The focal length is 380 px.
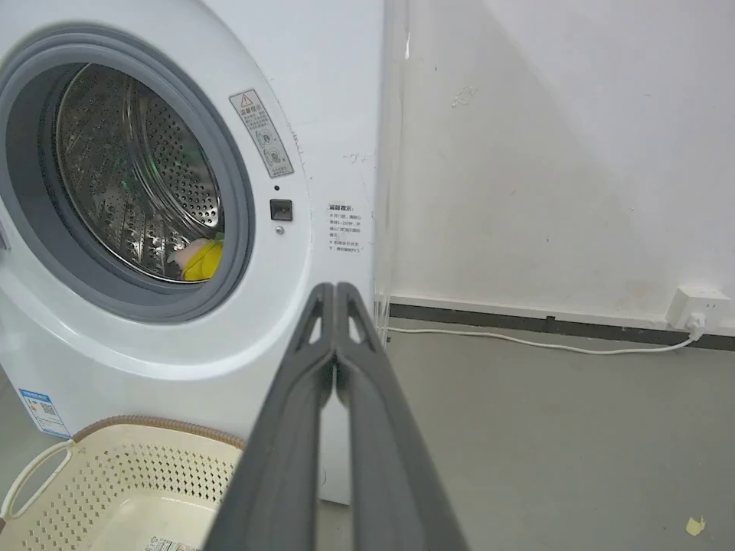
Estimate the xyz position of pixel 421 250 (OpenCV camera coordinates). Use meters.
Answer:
(0.127, -0.061, 0.932)

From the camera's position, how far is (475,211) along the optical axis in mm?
869

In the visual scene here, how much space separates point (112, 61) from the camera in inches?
12.52

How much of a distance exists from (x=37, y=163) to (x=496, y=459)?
0.84m

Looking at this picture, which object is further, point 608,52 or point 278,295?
point 608,52

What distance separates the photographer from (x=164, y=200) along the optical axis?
645 mm

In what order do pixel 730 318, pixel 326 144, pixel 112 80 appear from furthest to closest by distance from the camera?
1. pixel 730 318
2. pixel 112 80
3. pixel 326 144

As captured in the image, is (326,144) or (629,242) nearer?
(326,144)

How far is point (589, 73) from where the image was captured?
724 millimetres

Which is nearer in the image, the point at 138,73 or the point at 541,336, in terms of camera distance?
the point at 138,73

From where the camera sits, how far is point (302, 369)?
78 millimetres

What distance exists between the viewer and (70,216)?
19.18 inches

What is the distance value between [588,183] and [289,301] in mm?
706

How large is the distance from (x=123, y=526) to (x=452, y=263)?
2.686 feet

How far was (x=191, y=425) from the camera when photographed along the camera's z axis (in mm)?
520

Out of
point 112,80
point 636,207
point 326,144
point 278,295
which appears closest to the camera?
point 326,144

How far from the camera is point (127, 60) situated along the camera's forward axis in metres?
0.32

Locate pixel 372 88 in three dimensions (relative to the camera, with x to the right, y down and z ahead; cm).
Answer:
(0.3, -14.6, 29.3)

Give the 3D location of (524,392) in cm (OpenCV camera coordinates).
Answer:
(32.3, 24.5, 82.0)

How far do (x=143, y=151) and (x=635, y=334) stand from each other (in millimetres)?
1121

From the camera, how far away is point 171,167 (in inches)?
24.79

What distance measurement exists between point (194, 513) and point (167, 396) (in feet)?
0.67

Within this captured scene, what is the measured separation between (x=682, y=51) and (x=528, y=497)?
812mm
